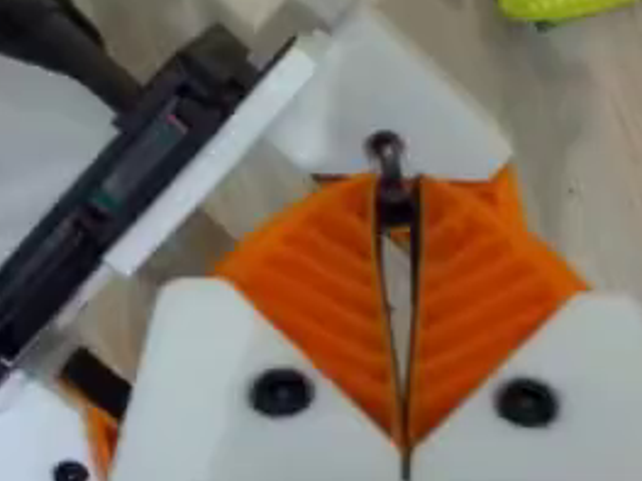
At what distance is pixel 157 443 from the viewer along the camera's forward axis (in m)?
0.132

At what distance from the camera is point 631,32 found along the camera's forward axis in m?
0.378

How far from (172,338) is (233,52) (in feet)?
0.356

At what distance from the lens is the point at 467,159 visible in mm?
226

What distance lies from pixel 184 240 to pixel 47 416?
182 mm

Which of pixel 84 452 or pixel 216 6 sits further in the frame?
pixel 216 6

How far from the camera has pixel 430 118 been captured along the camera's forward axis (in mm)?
219

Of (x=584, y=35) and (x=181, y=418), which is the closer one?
(x=181, y=418)

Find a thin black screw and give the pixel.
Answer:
(384,150)

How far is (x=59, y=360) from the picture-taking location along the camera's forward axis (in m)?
0.263

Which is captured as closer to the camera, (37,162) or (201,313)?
(201,313)

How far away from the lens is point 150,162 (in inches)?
8.33

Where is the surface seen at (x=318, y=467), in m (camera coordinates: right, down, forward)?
(0.000, 0.031, 0.125)

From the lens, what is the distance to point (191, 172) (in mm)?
213

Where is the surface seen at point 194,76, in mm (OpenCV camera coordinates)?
(-29, -38, 208)

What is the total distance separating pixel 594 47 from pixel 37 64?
0.820 ft

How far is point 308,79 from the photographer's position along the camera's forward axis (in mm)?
215
